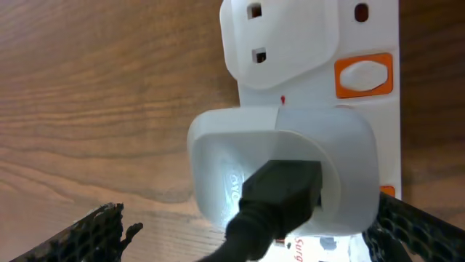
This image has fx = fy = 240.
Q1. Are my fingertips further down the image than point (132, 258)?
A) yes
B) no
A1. B)

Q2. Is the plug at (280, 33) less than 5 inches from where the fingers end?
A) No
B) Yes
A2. B)

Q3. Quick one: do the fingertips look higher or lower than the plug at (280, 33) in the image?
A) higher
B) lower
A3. B)

